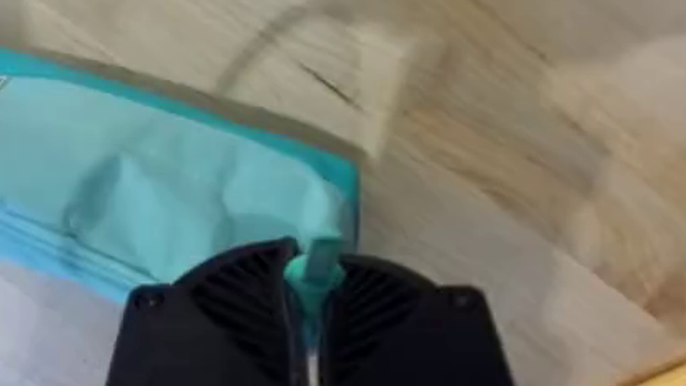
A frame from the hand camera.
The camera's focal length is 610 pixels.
Q: If I'm looking through this camera, how far away is the bag at pixel x=80, y=170? Report lengths in centimeters. Tell me briefly.
A: It's 21.8 centimetres away.
Q: For this photo, is pixel x=151, y=28 or pixel x=42, y=331 closer to the camera? Tell me briefly.
A: Pixel x=151, y=28 sits closer.
Q: Estimate the distance between the camera and pixel x=93, y=21. Report lengths in centimeters. Tell me briefly.
A: About 27.5 centimetres.
Q: Between pixel x=93, y=21 and the bag at pixel x=80, y=170, what's the distance? Report lengths in centimeters. Tell me briefly.
A: Looks like 9.3 centimetres.
Q: How far from the camera would you say pixel x=685, y=327 is? Report lengths in centimeters. Tell me briefly.
A: It's about 29.9 centimetres away.
Q: Checking: how far is pixel x=643, y=108 from my camera right now? Report lengths in centimeters. Tell me briefly.
A: Somewhere near 27.4 centimetres.
